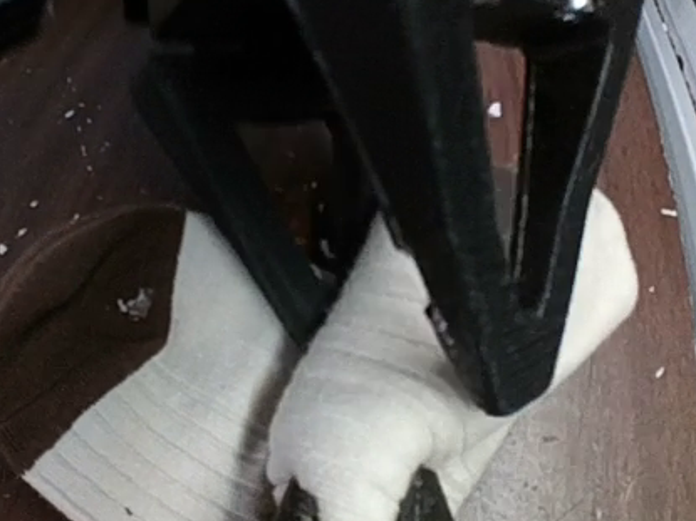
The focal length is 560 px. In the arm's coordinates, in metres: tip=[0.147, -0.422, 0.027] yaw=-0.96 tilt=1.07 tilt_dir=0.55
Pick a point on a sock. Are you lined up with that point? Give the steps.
Sock: pixel (138, 359)
Where the gripper would land if it went straight down: (362, 494)
Error right in the picture ~ -0.047 m
Error up in the picture ~ 0.027 m
Picture right, in the arm's axes = (cos(yaw), sin(yaw)) = (cos(-0.96), sin(-0.96)) = (0.574, -0.819)
Picture up, in the arm's axes = (-sin(yaw), cos(yaw)) = (0.819, 0.574)
Move = error right * picture right + error up * picture up = -0.047 * (0.574, -0.819) + 0.027 * (0.819, 0.574) = (-0.005, 0.054) m
Goal = tip + move = (0.147, -0.422) + (-0.005, 0.054) = (0.142, -0.368) m
Distance to move = sqrt((-0.005)**2 + 0.054**2) = 0.054 m
Lined up (within 0.02 m)? 0.054 >= 0.02, so no
